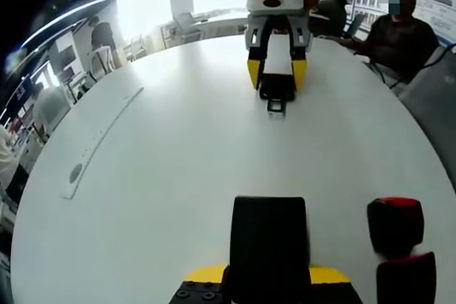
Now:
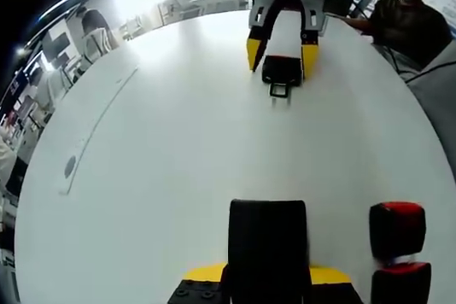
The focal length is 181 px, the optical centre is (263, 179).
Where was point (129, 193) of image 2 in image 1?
[134, 198]
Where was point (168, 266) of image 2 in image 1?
[170, 266]
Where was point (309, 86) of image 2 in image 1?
[302, 100]
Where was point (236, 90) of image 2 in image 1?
[236, 106]
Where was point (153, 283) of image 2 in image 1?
[154, 284]
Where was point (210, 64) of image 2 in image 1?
[211, 84]
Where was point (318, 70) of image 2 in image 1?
[309, 84]
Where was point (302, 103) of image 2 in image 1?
[297, 115]
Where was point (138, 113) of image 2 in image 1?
[144, 127]
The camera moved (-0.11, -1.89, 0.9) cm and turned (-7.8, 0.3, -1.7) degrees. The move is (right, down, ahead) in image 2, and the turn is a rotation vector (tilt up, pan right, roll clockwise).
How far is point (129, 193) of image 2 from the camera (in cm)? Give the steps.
In image 1: (134, 198)
Lens distortion: too large to triangulate
Estimated depth: about 14.6 cm
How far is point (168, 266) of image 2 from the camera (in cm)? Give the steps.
In image 1: (170, 266)
Lens distortion: too large to triangulate
Estimated depth: about 12.0 cm
